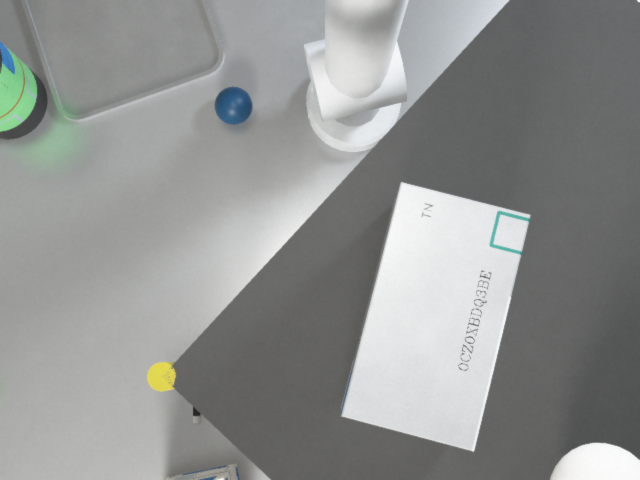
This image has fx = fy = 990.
<question>Tell me the distance from the viewpoint to the box @ (435, 316). (Unit: cm) Use a full sentence.</question>
<answer>Judging by eye, the box @ (435, 316) is 50.5 centimeters from the camera.</answer>
<question>From the viewpoint of this shot, is the spot at (154, 301) under 49 centimeters away? Answer yes or no.</question>
<answer>no</answer>
<question>The spot at (540, 191) or the ball @ (233, 105): which one is farther away from the camera? Use a full sentence.</question>
<answer>In this photo, of the spot at (540, 191) and the ball @ (233, 105), the more distant one is the ball @ (233, 105).</answer>
<question>What is the distance between the camera and the spot at (133, 201)? (Unit: cm) Use a full sentence.</question>
<answer>The camera is separated from the spot at (133, 201) by 113.1 centimeters.</answer>
<question>how far apart the box @ (435, 316) and the ball @ (233, 105)
(Unit: cm) Tell me briefly.</question>
<answer>Straight-line distance, the box @ (435, 316) to the ball @ (233, 105): 64.1 centimeters.</answer>
<question>how far away is the spot at (252, 253) from the camera in this shot
(Unit: cm) Use a full sentence.</question>
<answer>From the lens, the spot at (252, 253) is about 112.2 centimeters away.</answer>
